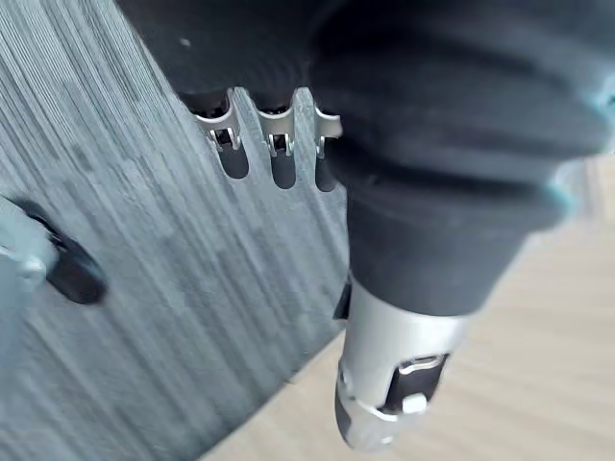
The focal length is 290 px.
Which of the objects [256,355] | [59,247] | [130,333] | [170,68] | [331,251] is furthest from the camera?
[331,251]

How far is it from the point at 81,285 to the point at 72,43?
402 mm

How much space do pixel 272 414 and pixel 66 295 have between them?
432 millimetres

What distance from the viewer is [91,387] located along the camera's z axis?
519 mm

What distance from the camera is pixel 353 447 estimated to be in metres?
0.088

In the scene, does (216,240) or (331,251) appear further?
(331,251)

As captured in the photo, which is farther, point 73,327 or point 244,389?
point 244,389

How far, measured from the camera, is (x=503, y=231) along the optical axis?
0.048m

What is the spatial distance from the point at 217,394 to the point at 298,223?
0.443 meters

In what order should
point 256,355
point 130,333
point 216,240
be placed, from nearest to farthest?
point 130,333 < point 216,240 < point 256,355

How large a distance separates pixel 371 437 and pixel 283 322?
706 millimetres

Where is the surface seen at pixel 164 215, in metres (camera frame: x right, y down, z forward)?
(-0.303, -0.048, 0.579)

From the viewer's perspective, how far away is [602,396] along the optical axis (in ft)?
1.116

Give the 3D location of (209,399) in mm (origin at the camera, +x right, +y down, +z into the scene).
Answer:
(-239, 352, 648)

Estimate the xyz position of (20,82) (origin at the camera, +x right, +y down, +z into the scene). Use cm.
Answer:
(-45.8, -24.2, 44.1)

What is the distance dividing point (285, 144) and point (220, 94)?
52 mm

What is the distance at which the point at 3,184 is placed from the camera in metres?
0.436

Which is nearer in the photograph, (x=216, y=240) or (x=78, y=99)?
(x=78, y=99)

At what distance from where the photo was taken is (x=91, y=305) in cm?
51.3

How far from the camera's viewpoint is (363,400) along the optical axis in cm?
7.9

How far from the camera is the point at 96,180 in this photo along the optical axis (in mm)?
509

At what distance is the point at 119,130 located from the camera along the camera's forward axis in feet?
1.724

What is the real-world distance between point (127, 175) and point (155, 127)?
0.351ft
